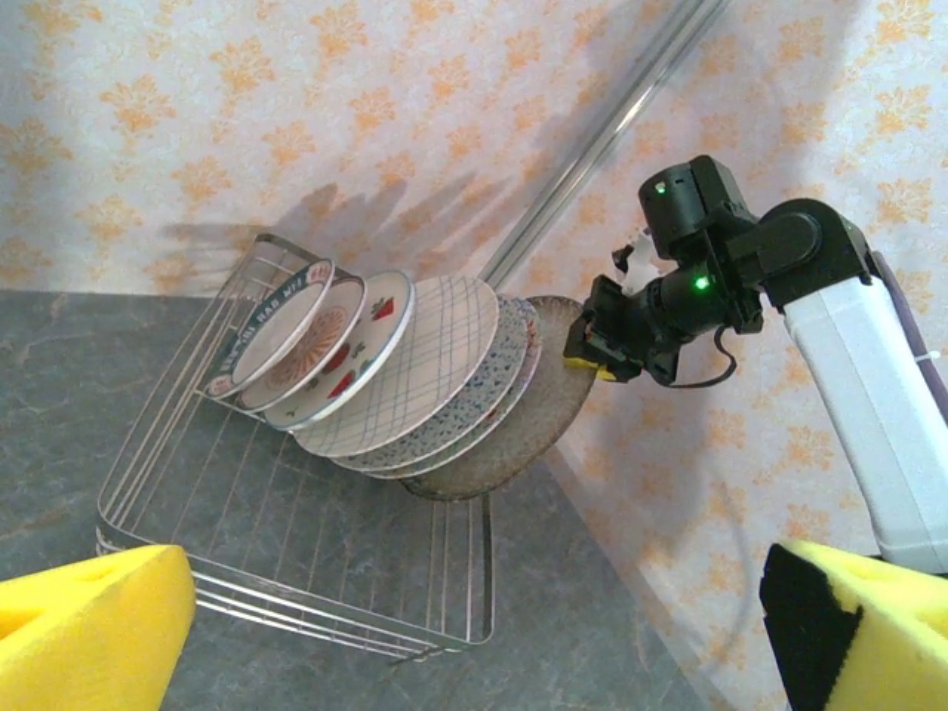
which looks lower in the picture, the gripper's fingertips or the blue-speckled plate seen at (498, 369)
the gripper's fingertips
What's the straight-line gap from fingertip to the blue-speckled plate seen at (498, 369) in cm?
44.3
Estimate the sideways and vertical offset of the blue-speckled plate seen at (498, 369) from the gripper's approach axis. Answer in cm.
2.2 right / 17.2 down
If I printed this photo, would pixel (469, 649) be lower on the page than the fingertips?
yes
